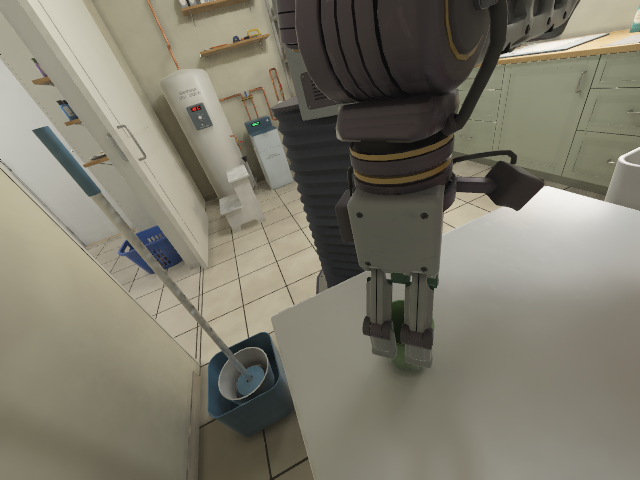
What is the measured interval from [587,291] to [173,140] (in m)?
3.57

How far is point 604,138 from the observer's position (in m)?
1.49

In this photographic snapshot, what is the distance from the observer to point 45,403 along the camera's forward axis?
579 mm

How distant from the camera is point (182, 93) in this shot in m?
2.38

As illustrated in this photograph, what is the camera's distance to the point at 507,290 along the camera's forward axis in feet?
1.11

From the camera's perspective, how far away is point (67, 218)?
294.5 centimetres

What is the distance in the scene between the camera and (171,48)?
253.0 cm

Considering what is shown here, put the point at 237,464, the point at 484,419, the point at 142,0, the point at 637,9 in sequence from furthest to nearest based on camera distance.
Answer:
the point at 142,0 → the point at 637,9 → the point at 237,464 → the point at 484,419

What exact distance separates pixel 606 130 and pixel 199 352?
2.69m

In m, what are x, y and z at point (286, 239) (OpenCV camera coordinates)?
(-0.289, -0.004, 2.153)

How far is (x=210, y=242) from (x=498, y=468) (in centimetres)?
254.9

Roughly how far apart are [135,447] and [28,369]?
1.296 ft

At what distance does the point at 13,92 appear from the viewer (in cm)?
233.7

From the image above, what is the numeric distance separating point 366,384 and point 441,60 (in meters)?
0.30

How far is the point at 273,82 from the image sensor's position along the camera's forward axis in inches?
114.44

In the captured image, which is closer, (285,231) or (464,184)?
(464,184)

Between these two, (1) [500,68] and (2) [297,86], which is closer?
(2) [297,86]

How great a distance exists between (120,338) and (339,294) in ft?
3.01

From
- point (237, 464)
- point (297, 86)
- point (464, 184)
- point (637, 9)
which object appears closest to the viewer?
point (464, 184)

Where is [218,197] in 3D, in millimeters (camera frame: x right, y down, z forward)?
(-1266, -530, 3116)

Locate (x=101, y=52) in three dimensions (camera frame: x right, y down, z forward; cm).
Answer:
(-154.5, -132.6, 176.8)

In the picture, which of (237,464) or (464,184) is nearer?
(464,184)

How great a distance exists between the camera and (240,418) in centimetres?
92.4
